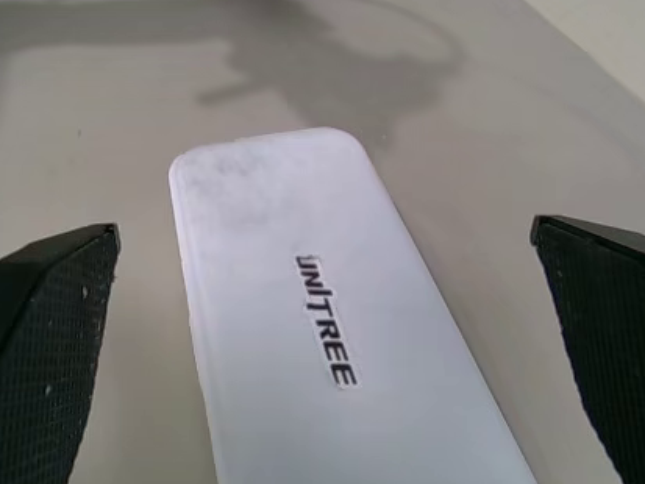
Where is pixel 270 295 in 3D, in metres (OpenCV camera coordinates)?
(-0.019, 0.019, 0.225)

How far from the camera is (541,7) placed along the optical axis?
43.3 centimetres

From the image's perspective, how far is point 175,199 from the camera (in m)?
0.254

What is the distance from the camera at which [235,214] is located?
24.9 cm

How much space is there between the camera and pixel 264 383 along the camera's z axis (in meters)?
0.204

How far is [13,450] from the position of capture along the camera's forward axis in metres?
0.062

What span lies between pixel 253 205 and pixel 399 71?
15.8 centimetres

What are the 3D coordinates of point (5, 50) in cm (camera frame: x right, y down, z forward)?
(-19.1, -11.5, 35.2)

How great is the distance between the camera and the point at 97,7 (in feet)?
1.282

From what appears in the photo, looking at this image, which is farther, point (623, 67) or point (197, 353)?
point (623, 67)

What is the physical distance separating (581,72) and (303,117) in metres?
0.177

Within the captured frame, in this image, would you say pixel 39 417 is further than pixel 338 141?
No

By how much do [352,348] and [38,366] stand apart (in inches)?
6.04

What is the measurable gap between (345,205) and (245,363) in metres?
0.082

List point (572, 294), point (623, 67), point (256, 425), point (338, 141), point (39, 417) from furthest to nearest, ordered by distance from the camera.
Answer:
1. point (623, 67)
2. point (338, 141)
3. point (256, 425)
4. point (572, 294)
5. point (39, 417)

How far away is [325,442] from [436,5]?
0.333m

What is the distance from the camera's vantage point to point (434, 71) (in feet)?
1.200

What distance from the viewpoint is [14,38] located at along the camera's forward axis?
36.1 cm

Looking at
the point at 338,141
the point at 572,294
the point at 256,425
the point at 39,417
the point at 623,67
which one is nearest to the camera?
the point at 39,417

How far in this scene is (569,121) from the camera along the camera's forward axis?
0.339 m

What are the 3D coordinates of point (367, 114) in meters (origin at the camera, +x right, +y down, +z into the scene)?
(0.024, -0.069, 0.331)

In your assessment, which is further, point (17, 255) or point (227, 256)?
point (227, 256)

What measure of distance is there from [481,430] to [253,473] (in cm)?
7.1
